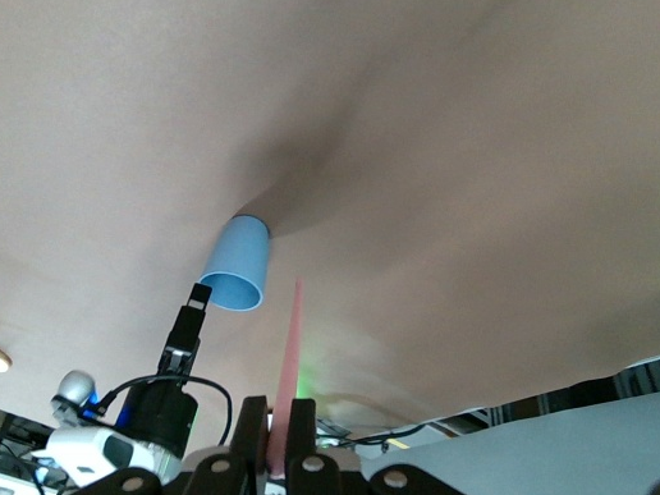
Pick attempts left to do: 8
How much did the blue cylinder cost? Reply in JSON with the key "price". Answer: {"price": "can't tell from the photo"}
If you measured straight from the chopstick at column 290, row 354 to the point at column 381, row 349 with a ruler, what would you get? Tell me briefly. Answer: My estimate is 65.7 cm.
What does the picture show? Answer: It shows robotic equipment with black gripper parts and a thin pink stick near a blue cup-like object on a pale surface.
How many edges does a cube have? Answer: A cube has twelve edges.
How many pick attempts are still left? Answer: 8 pick attempts
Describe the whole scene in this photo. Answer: A pale, plain surface fills most of the view, with a blue cup-like cylinder resting against it and casting a shadow. Black gripper parts reach in from the bottom edge around a thin pink pointed stick, and other black and white equipment with cables sits at the lower left. A light blue-grey panel and some dark structure are at the lower right.
